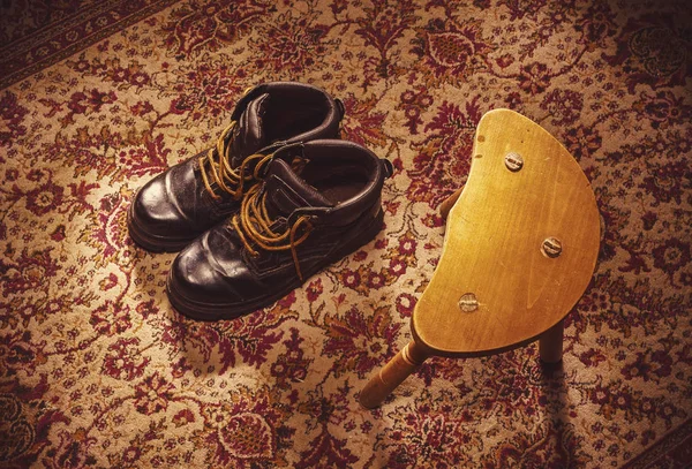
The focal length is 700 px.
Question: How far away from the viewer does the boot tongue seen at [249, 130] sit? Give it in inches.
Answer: It's 31.9 inches away.

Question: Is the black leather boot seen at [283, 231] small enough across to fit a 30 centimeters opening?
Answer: Yep

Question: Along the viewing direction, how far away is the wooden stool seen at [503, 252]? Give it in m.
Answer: 0.734 meters, roughly.

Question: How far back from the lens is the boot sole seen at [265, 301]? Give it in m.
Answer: Its depth is about 0.893 meters.

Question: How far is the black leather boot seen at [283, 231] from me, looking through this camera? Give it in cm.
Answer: Close to 83.1 centimeters.

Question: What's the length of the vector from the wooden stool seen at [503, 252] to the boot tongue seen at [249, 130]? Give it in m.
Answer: About 0.318 meters, straight-line.

